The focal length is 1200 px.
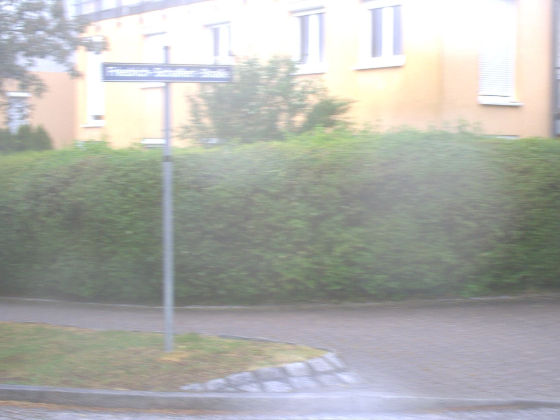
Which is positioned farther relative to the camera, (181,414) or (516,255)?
(516,255)

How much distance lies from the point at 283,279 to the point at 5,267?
21.7 feet

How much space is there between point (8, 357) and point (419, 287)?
6281mm

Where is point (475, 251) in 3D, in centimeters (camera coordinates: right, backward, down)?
(246, -1507, 52)

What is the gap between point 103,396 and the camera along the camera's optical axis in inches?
341

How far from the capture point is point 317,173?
1541 centimetres

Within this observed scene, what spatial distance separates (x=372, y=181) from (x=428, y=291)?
1.61 m

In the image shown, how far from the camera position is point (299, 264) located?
15502mm

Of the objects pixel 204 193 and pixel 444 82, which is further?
pixel 444 82

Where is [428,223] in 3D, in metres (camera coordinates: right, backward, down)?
(1.83, -14.78, 0.16)

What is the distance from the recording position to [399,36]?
2247 cm

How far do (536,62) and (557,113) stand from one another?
1.09m

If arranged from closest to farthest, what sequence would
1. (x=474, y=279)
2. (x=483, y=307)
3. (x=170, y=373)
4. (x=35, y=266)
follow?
(x=170, y=373), (x=483, y=307), (x=474, y=279), (x=35, y=266)

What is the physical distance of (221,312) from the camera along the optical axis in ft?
52.3

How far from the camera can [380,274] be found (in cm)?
1548

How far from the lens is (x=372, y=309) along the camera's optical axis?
49.4 feet

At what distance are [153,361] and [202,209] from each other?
22.8ft

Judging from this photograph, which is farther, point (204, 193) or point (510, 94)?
point (510, 94)

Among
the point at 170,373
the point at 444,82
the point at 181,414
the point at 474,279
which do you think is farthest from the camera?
the point at 444,82

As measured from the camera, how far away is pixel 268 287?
15979mm

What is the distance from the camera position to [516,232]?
48.9 ft

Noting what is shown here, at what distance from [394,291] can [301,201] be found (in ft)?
5.50

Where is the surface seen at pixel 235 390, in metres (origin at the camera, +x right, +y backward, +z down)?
(-0.32, -8.58, 1.28)
